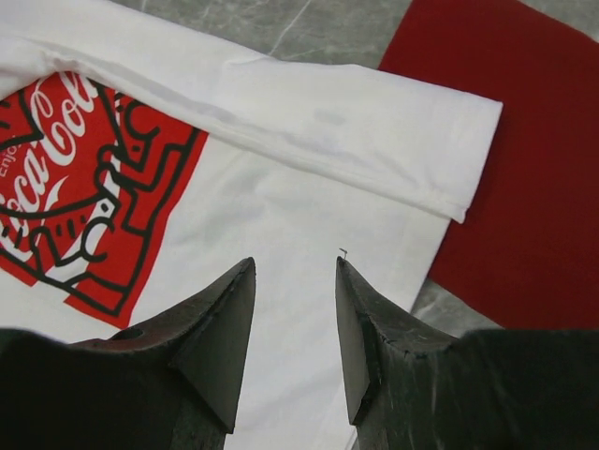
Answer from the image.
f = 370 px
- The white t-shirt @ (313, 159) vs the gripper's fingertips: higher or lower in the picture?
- higher
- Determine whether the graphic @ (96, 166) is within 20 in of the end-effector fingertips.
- yes
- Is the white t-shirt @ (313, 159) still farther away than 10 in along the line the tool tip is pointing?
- no
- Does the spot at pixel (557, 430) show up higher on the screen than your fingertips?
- no
